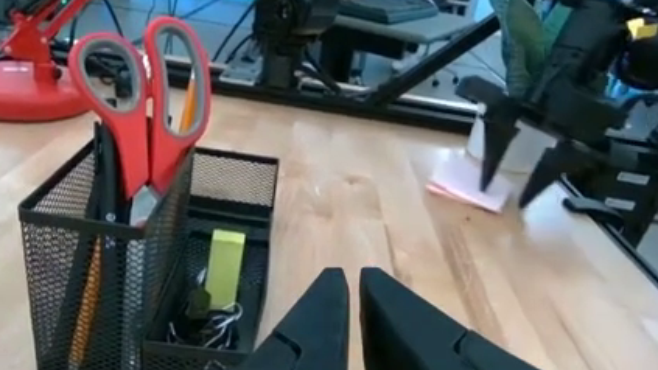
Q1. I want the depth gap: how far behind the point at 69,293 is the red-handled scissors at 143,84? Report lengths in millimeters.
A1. 41

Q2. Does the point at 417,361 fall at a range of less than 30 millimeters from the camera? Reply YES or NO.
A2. NO.

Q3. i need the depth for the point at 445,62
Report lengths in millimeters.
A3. 679

